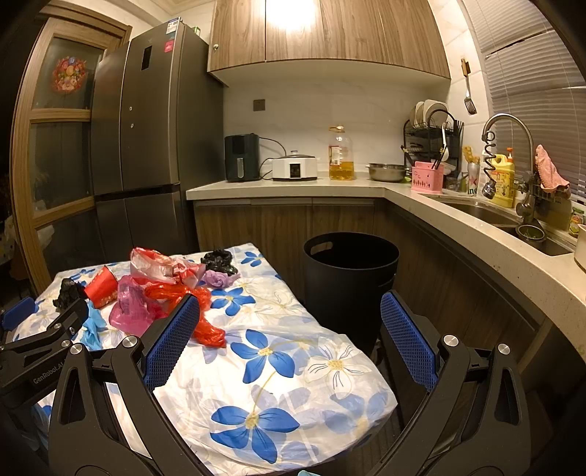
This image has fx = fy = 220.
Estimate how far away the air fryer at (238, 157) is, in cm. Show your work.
Physical size ≈ 22.3 cm
Edges: (224, 158), (260, 157)
Size in pixels = √((260 − 224)² + (158 − 157)²) = 36 px
Distance from the camera = focal length × physical size ÷ size in pixels = 220 × 22.3 ÷ 36 = 136.3 cm
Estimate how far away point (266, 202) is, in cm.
105.1
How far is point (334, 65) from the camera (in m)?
1.047
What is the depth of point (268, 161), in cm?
141.0
